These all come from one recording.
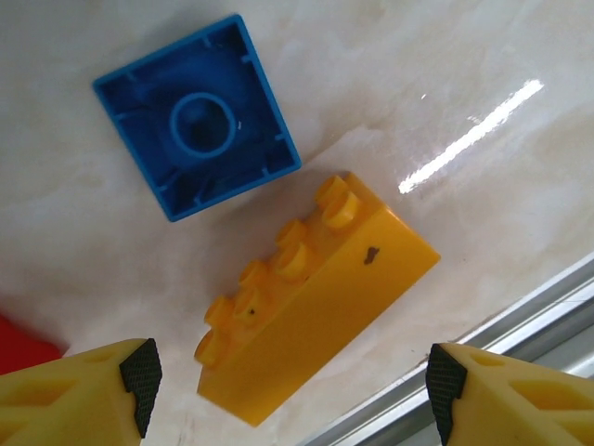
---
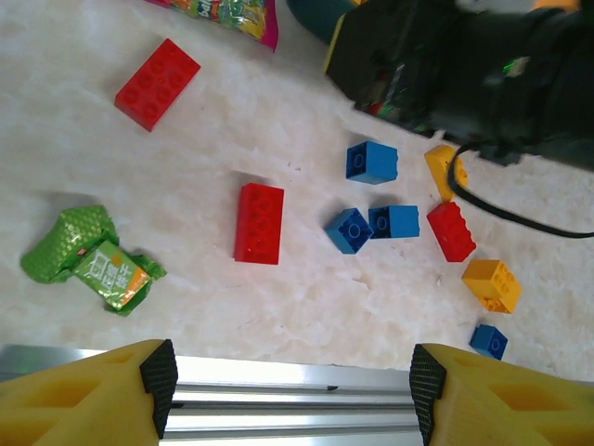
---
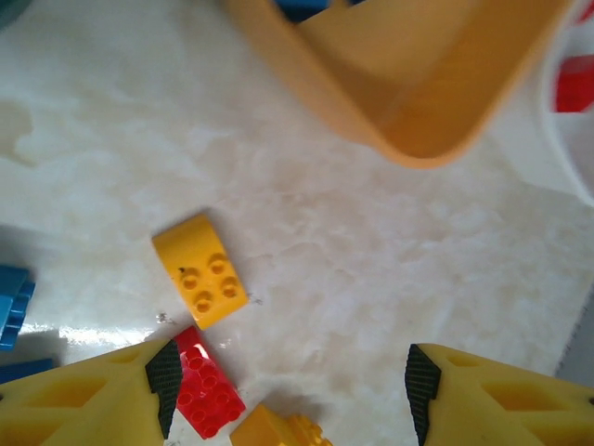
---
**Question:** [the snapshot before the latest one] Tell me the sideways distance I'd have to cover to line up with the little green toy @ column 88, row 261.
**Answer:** left: 13 centimeters

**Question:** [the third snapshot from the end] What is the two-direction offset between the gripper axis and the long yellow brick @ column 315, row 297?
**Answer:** right: 0 centimeters; up: 2 centimeters

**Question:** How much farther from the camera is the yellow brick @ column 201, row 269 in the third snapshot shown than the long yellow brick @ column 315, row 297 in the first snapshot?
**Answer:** 12 centimeters

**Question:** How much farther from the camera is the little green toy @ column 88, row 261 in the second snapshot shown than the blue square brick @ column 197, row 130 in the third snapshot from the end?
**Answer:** 15 centimeters

